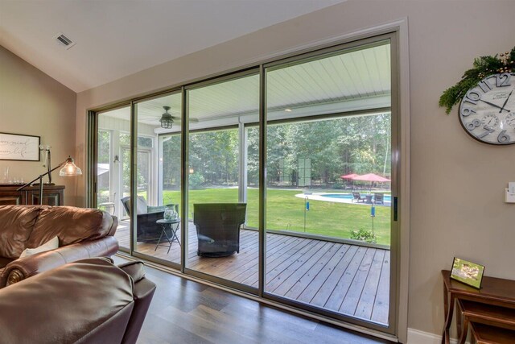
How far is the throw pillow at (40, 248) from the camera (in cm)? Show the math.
Opposite edges: (18, 257), (58, 241)
True size ≈ 36.0 cm
Apparent size = sqrt((58 - 18)^2 + (257 - 241)^2) = 43 px
Focal length ≈ 240 px
Depth = focal length * true size / apparent size = 240 * 36.0 / 43 = 200.9 cm
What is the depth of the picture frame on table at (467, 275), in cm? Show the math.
Opposite edges: (451, 268), (482, 277)
True size ≈ 21.1 cm
Apparent size = sqrt((482 - 451)^2 + (277 - 268)^2) = 32 px
Depth = focal length * true size / apparent size = 240 * 21.1 / 32 = 158.2 cm
